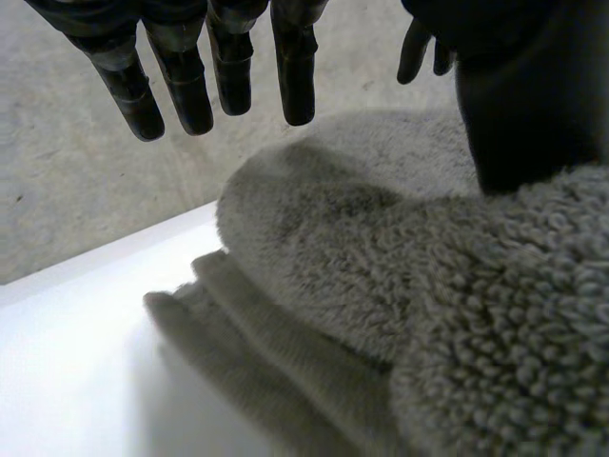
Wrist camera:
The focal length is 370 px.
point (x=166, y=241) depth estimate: 48.0 centimeters
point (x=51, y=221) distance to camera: 51.5 centimeters
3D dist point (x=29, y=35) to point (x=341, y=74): 49.2 centimeters
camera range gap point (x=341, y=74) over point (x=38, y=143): 22.4 centimeters
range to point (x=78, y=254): 53.4 centimeters
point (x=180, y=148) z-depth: 58.8 centimeters
